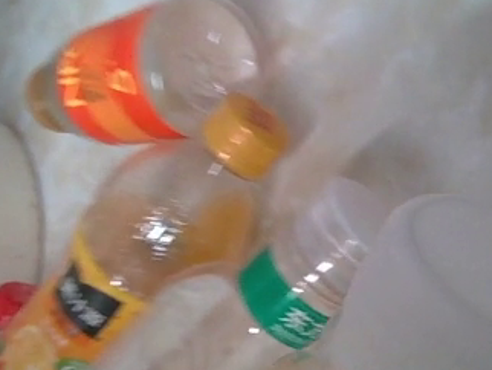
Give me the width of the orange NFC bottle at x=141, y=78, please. 5.2 centimetres
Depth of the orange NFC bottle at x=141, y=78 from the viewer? 22.8 centimetres
